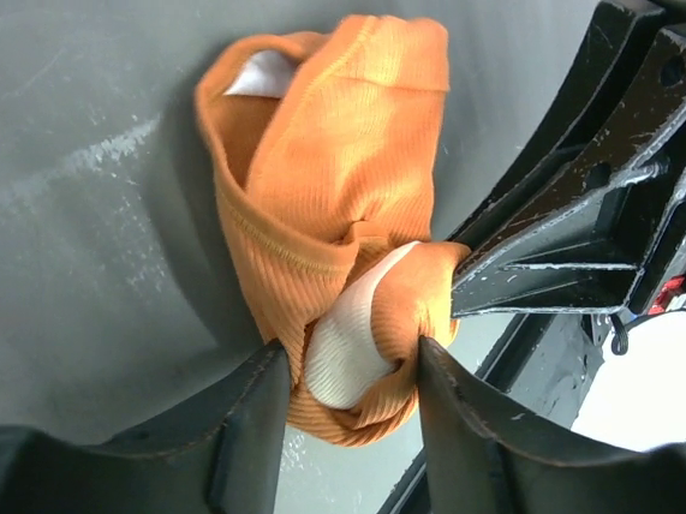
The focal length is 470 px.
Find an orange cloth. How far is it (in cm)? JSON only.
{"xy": [324, 168], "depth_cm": 14.2}
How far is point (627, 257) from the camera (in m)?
0.174
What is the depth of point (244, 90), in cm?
13.0
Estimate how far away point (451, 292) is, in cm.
17.8
